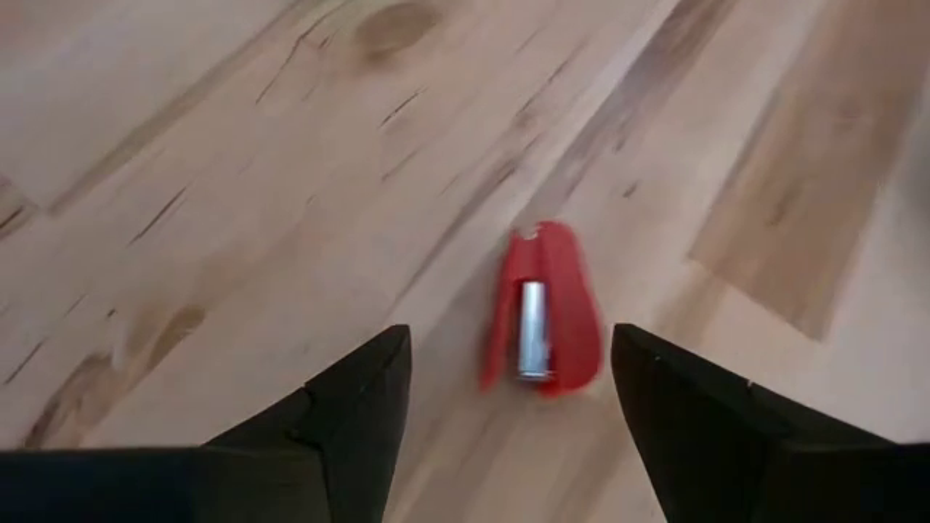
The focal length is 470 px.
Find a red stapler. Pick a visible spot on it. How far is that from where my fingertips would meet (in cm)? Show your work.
Where the fingertips would meet: pixel (518, 344), depth: about 10.9 cm
Red stapler: pixel (544, 284), depth: about 10.8 cm
Forward = object depth - fingertip depth = 10.8 - 10.9 = -0.1 cm
Right of the fingertips: about 0.6 cm
Down from the fingertips: about -1.4 cm
Total distance = sqrt(forward^2 + right^2 + down^2) = sqrt((-0.1)^2 + 0.6^2 + (-1.4)^2) = 1.5 cm
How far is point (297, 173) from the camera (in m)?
0.125
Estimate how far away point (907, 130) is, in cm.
16.2
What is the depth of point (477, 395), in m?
0.112
